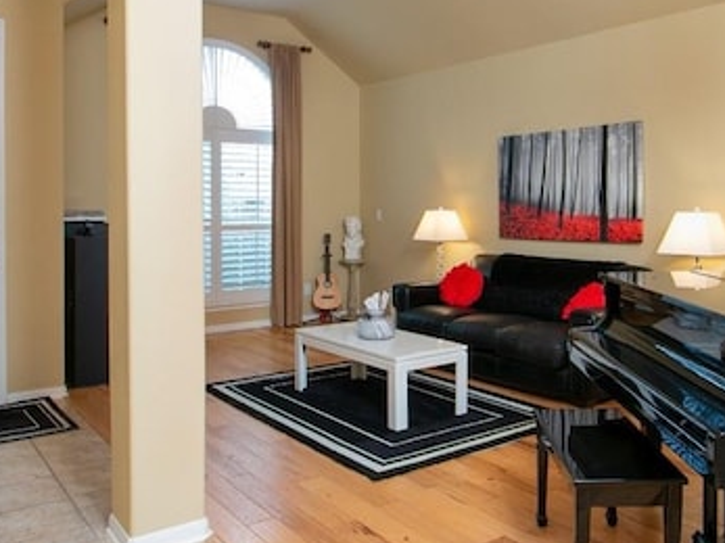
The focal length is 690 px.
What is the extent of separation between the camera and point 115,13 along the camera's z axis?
2.61m

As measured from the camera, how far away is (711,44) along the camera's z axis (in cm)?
431

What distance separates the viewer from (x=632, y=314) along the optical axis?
275cm

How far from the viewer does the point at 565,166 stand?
5.46 metres

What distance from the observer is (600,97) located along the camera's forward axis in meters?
5.15

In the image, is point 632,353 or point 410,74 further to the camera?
point 410,74

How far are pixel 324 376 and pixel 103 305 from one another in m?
1.67

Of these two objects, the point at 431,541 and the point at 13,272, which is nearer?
the point at 431,541

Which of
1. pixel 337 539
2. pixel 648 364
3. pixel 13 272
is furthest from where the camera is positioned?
pixel 13 272

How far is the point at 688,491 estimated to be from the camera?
120 inches

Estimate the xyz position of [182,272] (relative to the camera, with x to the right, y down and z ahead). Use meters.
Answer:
(-0.65, 0.00, 2.69)

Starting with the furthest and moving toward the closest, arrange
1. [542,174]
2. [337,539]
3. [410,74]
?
[410,74] > [542,174] > [337,539]

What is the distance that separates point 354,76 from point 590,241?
3666 mm

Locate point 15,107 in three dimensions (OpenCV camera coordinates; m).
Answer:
(-2.17, -1.06, 4.65)

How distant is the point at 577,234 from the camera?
5429 millimetres

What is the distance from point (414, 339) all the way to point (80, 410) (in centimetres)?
211

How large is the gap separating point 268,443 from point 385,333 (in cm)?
101

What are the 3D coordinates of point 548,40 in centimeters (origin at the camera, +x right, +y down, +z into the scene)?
(156, -194, 551)

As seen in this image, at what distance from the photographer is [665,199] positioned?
186 inches

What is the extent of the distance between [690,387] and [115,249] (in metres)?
2.07

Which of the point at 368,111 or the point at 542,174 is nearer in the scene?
the point at 542,174

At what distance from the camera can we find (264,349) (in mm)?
6330

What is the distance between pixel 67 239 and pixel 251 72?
2.91 metres
